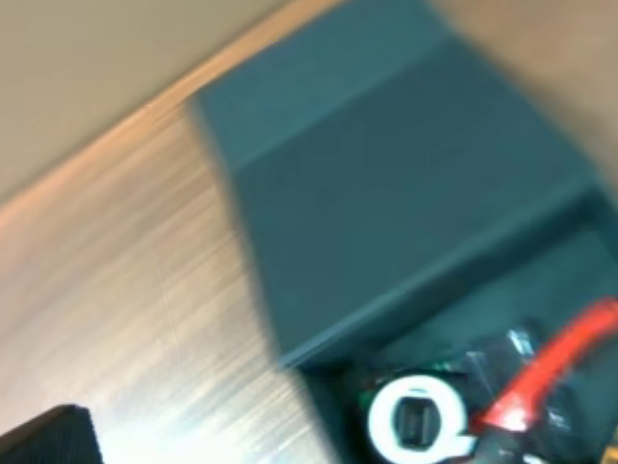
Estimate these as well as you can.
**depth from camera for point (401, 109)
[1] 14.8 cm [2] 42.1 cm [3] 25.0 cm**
2

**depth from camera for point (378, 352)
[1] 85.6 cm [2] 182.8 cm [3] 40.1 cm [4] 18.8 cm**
3

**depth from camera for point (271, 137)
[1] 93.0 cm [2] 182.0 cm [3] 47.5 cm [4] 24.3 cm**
3

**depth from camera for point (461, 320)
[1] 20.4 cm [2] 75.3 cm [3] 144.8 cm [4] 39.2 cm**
4

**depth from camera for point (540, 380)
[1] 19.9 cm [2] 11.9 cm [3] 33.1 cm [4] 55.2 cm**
3

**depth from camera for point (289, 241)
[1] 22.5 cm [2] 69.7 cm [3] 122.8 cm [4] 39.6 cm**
4

